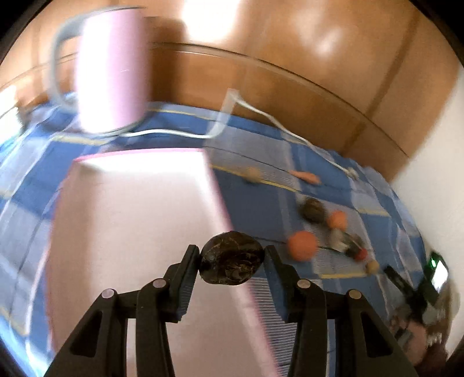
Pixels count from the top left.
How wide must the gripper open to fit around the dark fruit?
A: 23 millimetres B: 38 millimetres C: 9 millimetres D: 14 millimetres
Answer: B
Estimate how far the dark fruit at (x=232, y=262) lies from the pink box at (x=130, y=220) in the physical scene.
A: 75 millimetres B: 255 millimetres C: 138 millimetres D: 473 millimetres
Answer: C
